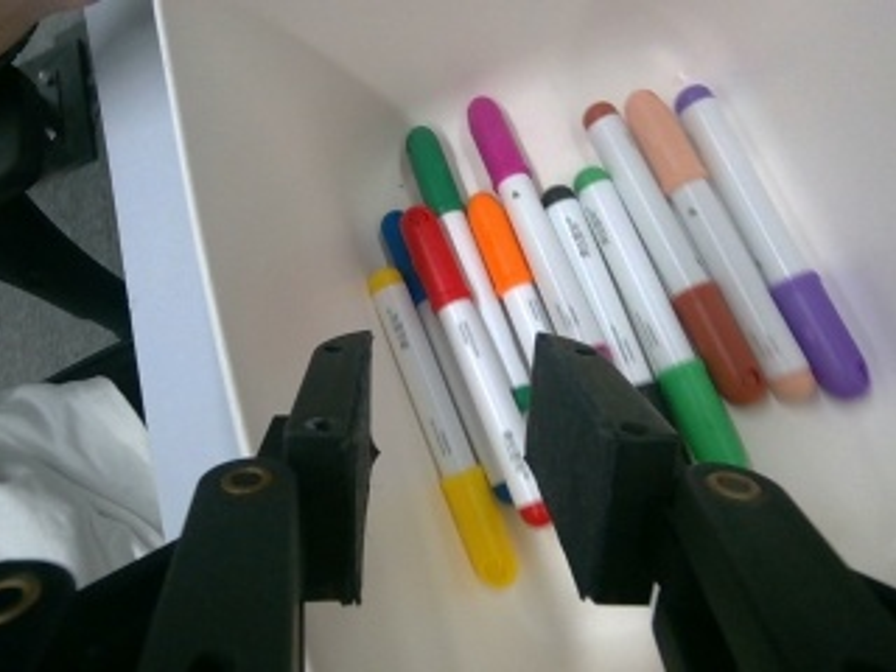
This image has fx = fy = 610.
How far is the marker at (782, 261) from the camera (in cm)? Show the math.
Real span ≈ 13.0 cm
Edges: (687, 88), (855, 395)
Span in pixels = sqrt((855 - 687)^2 + (395 - 88)^2) = 350 px
Depth = focal length * real span / span in pixels = 610 * 13.0 / 350 = 22.7 cm
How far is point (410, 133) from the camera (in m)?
0.273
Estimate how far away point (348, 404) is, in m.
0.081
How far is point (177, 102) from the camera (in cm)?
14.8
